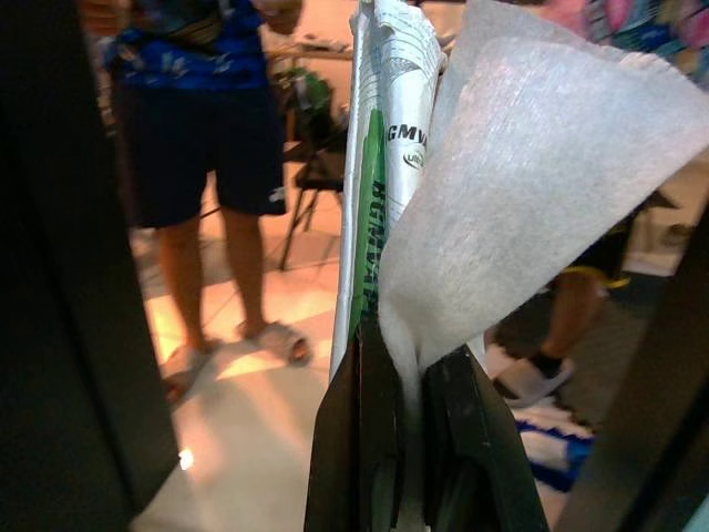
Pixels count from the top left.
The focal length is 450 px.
Which sits further from the lens, the folded green-printed wrapper @ [370, 211] or pixel [404, 307]? The folded green-printed wrapper @ [370, 211]
How much distance lies between pixel [199, 367] and the folded green-printed wrapper @ [370, 211], point to point? Approximately 122.2 cm
Which is nearer to us in this shot, pixel [168, 124] or pixel [199, 367]? Pixel [168, 124]
Is pixel [221, 146] set back farther from the camera than pixel [512, 472]? Yes
what depth is pixel [478, 162] at Approximately 6.5 cm
How far is pixel [143, 196] from me, looking through this camera? Approximately 91.6 cm
